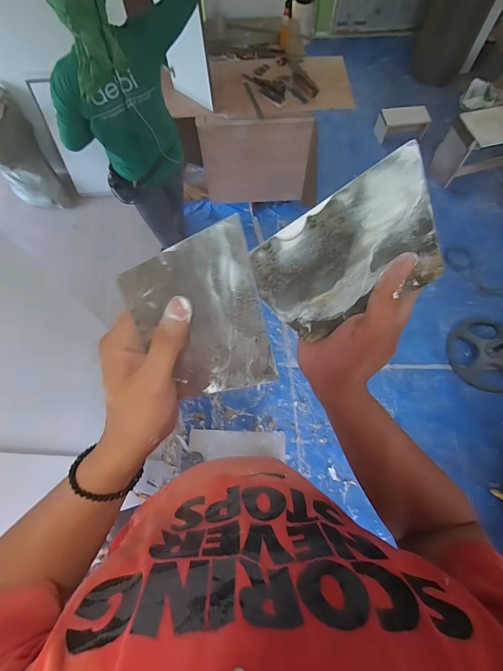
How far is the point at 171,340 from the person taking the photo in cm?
24.7

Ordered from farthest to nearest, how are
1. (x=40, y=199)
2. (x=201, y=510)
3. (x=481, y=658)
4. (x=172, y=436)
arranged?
(x=40, y=199) > (x=172, y=436) > (x=201, y=510) > (x=481, y=658)

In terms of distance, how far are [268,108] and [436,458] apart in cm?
215.9

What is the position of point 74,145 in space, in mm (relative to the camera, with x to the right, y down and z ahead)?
(-752, -807, 1433)

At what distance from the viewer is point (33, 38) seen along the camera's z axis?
1.833 metres

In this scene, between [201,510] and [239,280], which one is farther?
[201,510]

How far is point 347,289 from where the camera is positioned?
10.35 inches

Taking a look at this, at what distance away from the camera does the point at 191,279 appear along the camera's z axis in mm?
258

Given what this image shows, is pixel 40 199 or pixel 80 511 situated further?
pixel 40 199

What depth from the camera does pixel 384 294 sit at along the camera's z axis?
0.793ft

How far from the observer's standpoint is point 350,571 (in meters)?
0.261

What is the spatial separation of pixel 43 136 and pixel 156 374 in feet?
8.996

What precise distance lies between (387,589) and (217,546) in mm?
134

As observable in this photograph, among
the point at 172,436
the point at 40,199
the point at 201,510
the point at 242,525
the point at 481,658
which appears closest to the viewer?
the point at 481,658

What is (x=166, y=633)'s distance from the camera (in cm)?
20.5

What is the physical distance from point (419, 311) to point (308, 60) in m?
1.539

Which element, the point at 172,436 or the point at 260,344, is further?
the point at 172,436

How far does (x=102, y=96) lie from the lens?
1240 millimetres

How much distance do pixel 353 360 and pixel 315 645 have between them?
0.582 feet

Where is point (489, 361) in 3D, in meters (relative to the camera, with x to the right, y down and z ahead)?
(1.399, 0.152, 1.981)

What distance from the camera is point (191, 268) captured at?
0.255 metres

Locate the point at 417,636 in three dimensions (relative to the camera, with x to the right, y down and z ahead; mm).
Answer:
(104, 188, 210)

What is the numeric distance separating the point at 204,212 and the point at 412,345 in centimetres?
167.7
